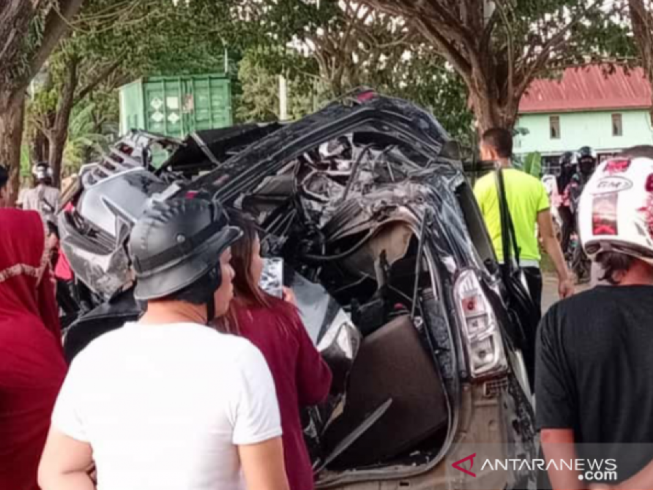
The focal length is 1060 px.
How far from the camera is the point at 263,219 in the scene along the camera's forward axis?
215 inches

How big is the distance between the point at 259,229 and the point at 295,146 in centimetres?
44

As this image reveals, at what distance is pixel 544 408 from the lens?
8.50 ft

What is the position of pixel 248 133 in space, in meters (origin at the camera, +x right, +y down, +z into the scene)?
(-0.47, -0.66, 6.35)

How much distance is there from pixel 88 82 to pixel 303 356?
32553 millimetres

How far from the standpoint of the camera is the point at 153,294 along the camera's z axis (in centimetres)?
254

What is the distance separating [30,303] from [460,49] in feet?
43.2

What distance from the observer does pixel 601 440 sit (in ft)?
8.33

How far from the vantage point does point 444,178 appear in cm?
511

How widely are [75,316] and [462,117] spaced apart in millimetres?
19090

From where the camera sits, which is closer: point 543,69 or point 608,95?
point 543,69

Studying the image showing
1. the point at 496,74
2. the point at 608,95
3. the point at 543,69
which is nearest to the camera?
the point at 496,74

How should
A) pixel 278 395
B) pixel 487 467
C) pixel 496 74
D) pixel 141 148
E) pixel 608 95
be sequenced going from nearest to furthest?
1. pixel 278 395
2. pixel 487 467
3. pixel 141 148
4. pixel 496 74
5. pixel 608 95

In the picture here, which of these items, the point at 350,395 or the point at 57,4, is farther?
the point at 57,4

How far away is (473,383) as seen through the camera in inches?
177

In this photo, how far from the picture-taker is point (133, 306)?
4457 mm

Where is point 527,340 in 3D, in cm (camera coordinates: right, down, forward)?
(104, 49, 547)

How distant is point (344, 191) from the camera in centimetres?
563

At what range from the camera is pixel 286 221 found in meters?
5.47

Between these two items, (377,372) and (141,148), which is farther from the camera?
(141,148)

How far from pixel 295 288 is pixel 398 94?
20910 mm

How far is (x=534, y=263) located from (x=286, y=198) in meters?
2.32

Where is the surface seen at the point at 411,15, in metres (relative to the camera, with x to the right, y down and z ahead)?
(1.35, -3.64, 16.85)
